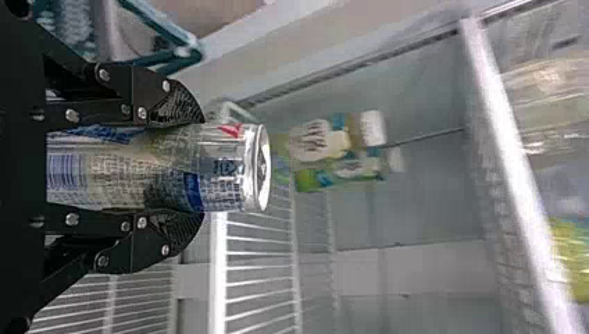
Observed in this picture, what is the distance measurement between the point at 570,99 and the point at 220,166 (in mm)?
283

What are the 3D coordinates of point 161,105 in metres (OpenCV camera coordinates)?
(-0.067, -0.029, 0.146)

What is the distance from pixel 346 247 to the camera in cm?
61.0

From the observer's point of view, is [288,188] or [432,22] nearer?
[432,22]

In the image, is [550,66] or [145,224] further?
[550,66]

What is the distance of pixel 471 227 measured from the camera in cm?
51.4

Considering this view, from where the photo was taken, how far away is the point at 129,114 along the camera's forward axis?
0.125m

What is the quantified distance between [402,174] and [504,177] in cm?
37.6

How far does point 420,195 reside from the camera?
566 millimetres

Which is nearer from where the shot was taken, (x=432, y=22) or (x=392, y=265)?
(x=432, y=22)

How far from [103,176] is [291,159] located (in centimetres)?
22.5

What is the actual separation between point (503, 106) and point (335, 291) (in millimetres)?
466

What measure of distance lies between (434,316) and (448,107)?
1.137 ft

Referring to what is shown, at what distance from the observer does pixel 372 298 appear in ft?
1.834

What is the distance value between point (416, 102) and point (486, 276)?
30.4 cm

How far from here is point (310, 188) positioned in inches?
19.74

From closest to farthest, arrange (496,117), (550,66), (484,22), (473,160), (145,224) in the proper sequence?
(145,224), (496,117), (550,66), (484,22), (473,160)

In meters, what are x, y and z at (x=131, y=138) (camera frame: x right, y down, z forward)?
(-0.088, -0.014, 0.157)

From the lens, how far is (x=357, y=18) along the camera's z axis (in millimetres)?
282

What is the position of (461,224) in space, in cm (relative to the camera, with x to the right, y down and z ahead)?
(28.2, 10.3, 52.1)

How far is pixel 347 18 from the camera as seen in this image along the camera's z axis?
0.282m

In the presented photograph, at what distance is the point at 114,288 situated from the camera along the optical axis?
0.684m

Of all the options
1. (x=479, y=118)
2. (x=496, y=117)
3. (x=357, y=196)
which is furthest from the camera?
(x=357, y=196)
